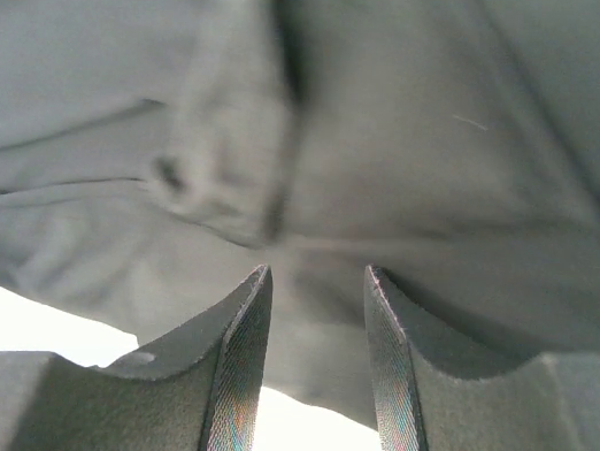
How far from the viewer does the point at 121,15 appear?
207 millimetres

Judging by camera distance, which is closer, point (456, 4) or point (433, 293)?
point (456, 4)

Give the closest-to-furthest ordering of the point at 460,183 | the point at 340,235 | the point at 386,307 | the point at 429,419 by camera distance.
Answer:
the point at 429,419, the point at 386,307, the point at 460,183, the point at 340,235

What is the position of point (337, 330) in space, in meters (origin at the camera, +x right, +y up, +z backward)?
(0.015, -0.041, -0.176)

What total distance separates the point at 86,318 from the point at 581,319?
0.986ft

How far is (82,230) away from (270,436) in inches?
6.62

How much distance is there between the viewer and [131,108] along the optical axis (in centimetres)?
22.2

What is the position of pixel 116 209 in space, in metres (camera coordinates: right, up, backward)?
(-0.101, 0.009, -0.254)

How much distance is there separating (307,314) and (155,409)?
13.7 cm

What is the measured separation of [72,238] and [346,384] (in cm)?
20.9

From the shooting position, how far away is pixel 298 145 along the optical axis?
0.160m

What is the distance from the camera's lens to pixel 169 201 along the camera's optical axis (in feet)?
0.687

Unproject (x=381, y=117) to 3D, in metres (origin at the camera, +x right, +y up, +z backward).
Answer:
(0.025, 0.033, -0.137)

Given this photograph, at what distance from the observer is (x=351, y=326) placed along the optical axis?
6.74 inches

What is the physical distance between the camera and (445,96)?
4.88 inches

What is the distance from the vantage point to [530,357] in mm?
128

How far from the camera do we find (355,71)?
13.9 centimetres

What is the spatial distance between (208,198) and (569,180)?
132 mm

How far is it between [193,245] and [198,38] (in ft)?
0.307

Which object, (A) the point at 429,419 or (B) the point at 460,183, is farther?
(B) the point at 460,183

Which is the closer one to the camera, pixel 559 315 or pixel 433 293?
pixel 559 315

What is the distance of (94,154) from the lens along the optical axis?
255mm

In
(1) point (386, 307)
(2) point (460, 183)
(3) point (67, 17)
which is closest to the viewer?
(1) point (386, 307)
